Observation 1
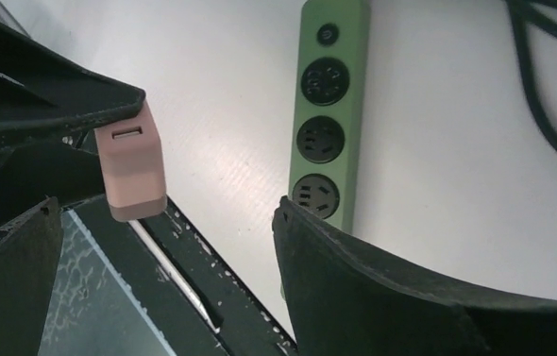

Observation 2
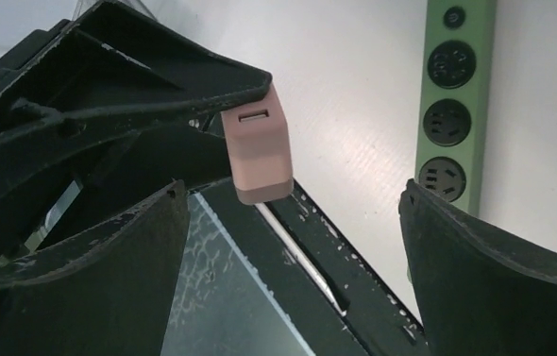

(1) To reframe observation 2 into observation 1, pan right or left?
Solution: right
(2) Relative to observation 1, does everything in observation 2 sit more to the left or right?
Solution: right
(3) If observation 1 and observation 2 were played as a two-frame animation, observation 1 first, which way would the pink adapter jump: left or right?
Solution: right
